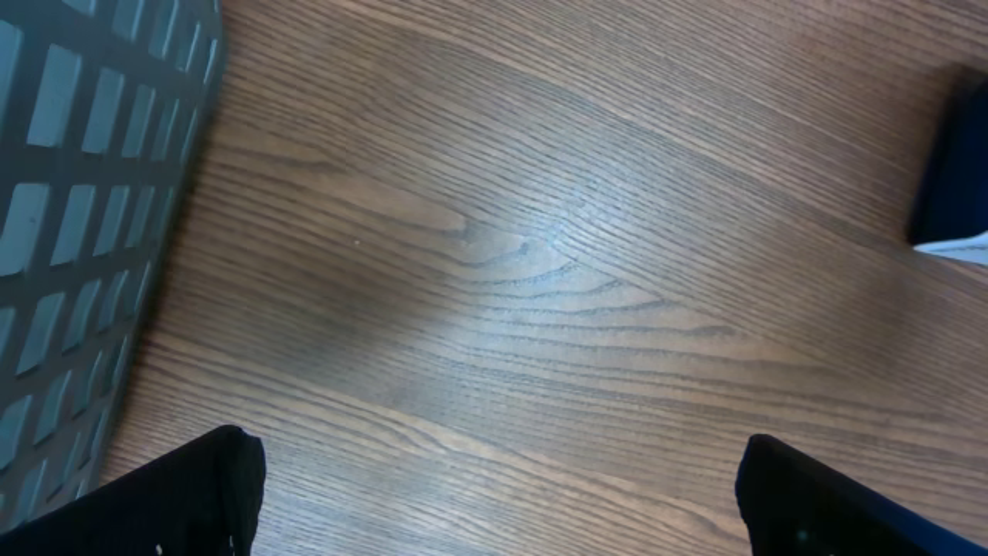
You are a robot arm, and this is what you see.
fingers to the grey basket at [111, 62] forward along the gripper's axis	9 centimetres
lateral gap from the fingertips to the grey basket at [111, 62]	left by 11 centimetres
Up or down in image to aim the fingers at the grey basket at [111, 62]	up
